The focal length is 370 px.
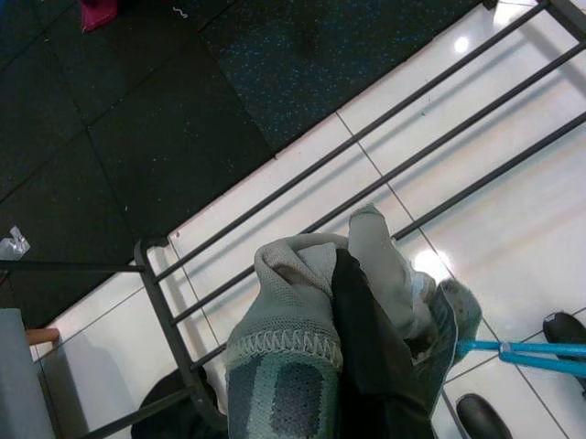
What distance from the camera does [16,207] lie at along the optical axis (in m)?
1.108

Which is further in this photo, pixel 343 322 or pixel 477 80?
pixel 477 80

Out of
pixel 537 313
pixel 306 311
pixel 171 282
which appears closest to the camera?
pixel 306 311

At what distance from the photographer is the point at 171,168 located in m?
0.970

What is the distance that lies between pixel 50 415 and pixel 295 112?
40.69 inches

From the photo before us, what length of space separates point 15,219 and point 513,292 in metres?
1.326

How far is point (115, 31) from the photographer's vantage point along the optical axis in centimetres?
110.0

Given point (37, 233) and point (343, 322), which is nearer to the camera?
point (343, 322)

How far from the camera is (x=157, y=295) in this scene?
0.801 metres

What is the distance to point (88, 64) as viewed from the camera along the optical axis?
3.650ft

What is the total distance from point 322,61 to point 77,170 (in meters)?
0.752

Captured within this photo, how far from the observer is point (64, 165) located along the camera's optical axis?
1.077m

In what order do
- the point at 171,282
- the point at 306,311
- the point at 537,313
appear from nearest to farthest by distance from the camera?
the point at 306,311 < the point at 537,313 < the point at 171,282

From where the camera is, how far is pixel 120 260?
97.1 centimetres

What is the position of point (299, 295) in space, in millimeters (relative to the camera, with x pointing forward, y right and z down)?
(79, 1, 17)

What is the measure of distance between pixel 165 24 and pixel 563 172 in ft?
3.477

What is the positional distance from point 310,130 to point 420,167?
0.879 feet

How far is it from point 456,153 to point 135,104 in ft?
2.791

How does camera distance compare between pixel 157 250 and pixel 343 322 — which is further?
pixel 157 250

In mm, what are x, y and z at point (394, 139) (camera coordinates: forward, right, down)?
(824, 222, -175)

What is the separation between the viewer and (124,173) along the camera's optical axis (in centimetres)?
101.1

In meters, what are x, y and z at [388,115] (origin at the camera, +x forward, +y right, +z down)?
(0.727, 0.185, -0.201)

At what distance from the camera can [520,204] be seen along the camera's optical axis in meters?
0.737
